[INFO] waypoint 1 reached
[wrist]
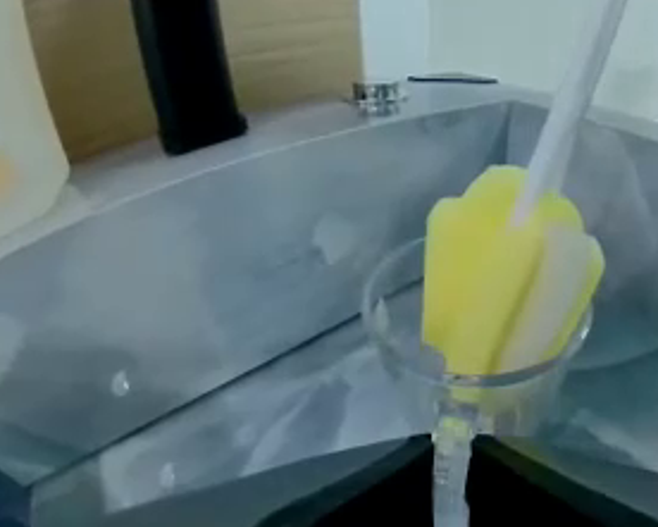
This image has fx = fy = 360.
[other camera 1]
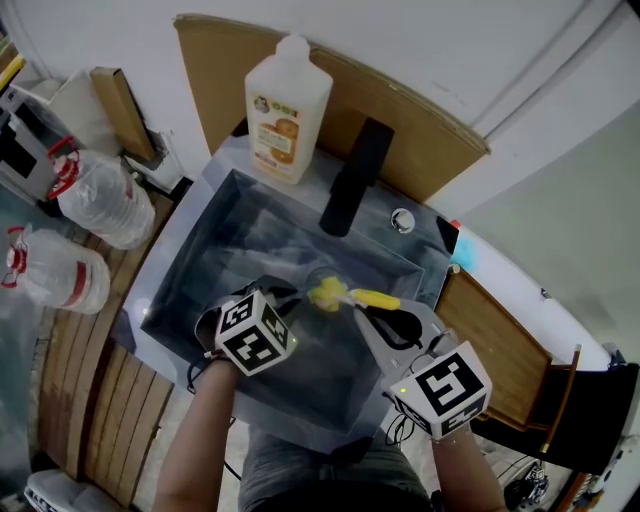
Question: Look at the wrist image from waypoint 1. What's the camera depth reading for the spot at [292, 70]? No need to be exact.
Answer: 29cm

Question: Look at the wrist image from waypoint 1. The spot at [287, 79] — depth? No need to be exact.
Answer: 29cm

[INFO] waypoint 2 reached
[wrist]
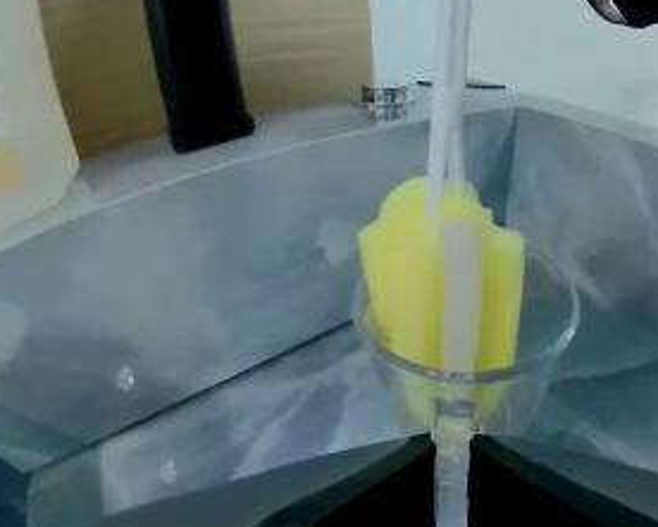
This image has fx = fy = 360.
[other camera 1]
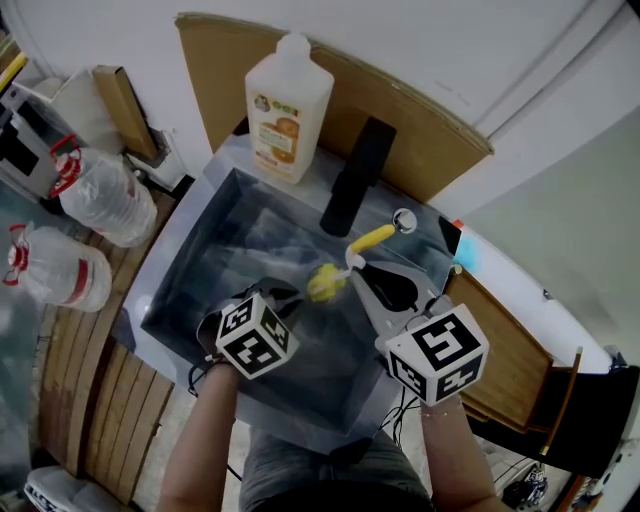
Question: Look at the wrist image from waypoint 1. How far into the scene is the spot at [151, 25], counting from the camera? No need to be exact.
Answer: 16cm

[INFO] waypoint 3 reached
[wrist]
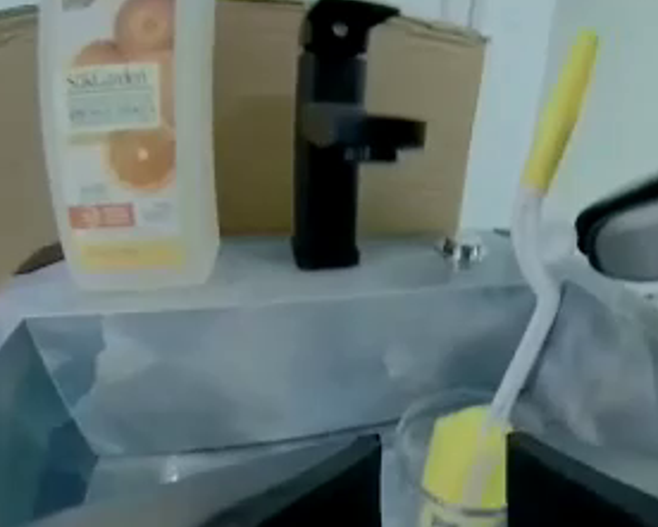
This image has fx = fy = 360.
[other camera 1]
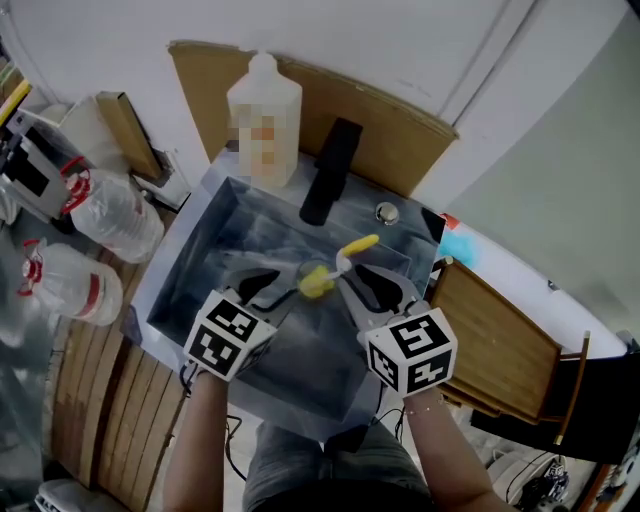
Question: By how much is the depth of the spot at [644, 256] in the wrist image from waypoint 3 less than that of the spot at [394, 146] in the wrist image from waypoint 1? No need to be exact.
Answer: 10cm

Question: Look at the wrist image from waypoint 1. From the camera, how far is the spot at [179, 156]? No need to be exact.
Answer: 20cm

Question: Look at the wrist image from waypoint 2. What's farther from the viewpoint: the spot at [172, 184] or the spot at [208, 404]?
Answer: The spot at [208, 404]

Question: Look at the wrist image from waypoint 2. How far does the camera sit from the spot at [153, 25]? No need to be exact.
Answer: 17cm

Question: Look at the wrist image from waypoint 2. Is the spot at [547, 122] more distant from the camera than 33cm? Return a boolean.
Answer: False

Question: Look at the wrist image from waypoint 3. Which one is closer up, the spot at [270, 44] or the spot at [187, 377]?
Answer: The spot at [187, 377]

